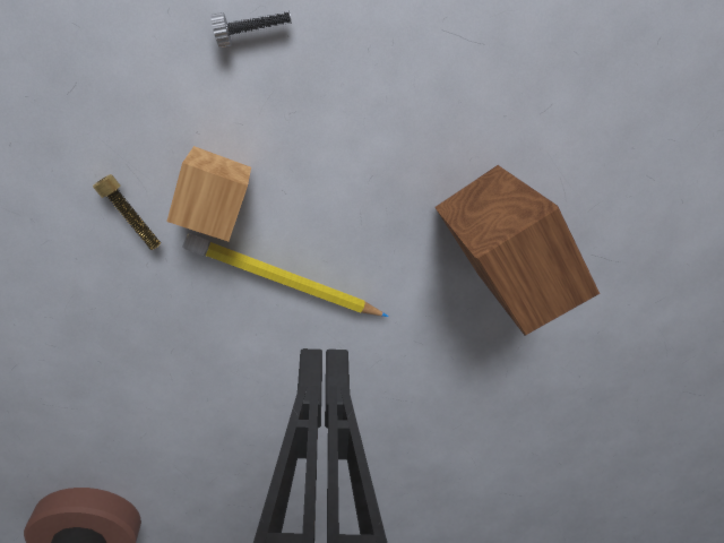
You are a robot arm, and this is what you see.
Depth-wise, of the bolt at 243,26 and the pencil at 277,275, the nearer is the bolt.
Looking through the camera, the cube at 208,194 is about 8.8 in away.
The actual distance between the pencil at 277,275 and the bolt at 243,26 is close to 5.4 in.
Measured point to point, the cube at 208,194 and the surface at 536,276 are 6.7 in apart.
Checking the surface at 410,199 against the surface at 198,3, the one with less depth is the surface at 198,3.
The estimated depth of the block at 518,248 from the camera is 8.9 in.
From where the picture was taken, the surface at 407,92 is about 9.7 in away.
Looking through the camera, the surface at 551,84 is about 10.2 in away.
